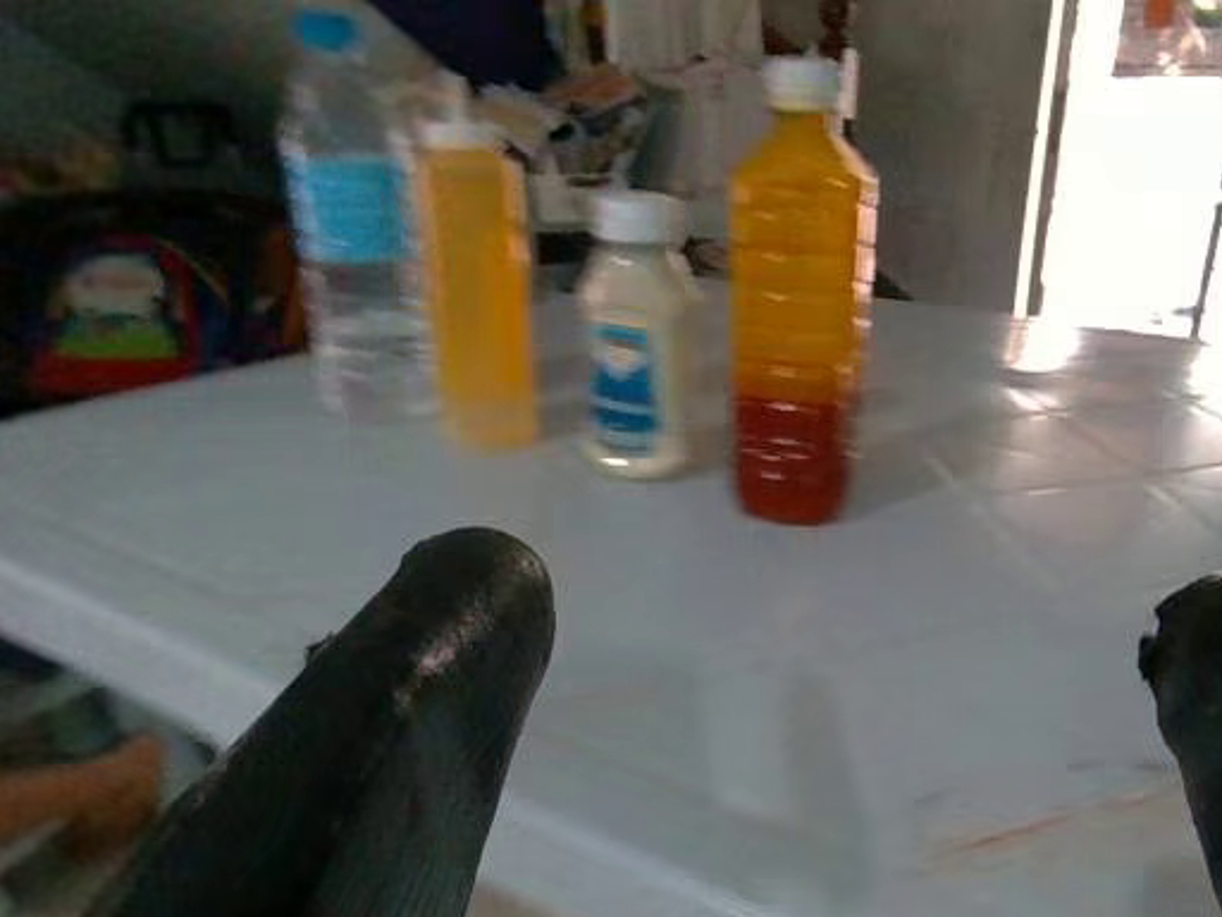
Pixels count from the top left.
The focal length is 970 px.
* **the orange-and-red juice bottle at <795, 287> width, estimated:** 0.060 metres
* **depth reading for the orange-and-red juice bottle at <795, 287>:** 0.398 metres
